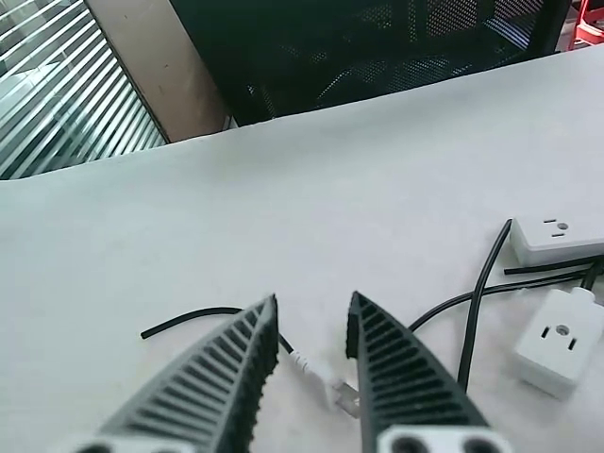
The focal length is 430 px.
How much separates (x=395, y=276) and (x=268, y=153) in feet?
0.694

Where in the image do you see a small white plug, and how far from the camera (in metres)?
(333, 391), 0.216 metres

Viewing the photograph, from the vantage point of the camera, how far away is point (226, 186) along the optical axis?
40.8 centimetres

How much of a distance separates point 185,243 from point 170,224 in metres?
0.038

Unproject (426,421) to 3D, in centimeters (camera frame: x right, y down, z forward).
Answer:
(2.4, 3.8, 8.3)

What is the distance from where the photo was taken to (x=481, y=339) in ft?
0.767

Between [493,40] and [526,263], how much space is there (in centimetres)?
45.2

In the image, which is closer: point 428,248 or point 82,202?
point 428,248

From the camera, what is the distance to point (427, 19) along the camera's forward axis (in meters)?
0.564

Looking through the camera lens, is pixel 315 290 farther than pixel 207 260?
No

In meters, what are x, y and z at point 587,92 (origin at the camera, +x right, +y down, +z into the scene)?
(0.248, -0.118, 0.371)

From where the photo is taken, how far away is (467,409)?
0.086 meters

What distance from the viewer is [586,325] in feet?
0.670

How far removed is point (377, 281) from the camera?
0.279 m

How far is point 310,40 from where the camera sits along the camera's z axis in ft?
1.867

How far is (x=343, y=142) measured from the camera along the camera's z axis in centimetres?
41.2

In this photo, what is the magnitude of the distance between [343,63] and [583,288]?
46.3 centimetres

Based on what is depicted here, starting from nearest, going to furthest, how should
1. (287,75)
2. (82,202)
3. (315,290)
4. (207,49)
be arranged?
1. (315,290)
2. (82,202)
3. (207,49)
4. (287,75)
